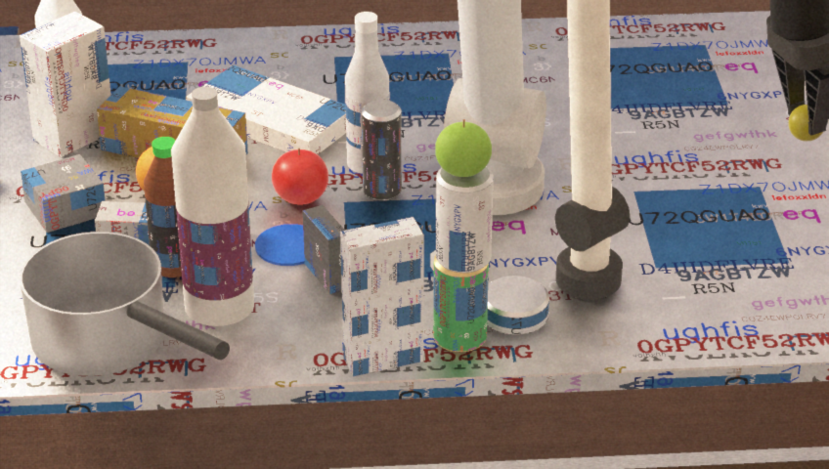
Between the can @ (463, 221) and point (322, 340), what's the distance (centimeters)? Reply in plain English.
The can @ (463, 221) and point (322, 340) sit about 26 cm from each other.

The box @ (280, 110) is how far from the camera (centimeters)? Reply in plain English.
Relative to the camera, the box @ (280, 110) sits at a depth of 278 cm.

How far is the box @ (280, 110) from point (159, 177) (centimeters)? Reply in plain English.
Taking depth into account, the box @ (280, 110) and point (159, 177) are 39 cm apart.

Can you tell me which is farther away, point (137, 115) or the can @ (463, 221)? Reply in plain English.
Out of point (137, 115) and the can @ (463, 221), the one further from the camera is point (137, 115).

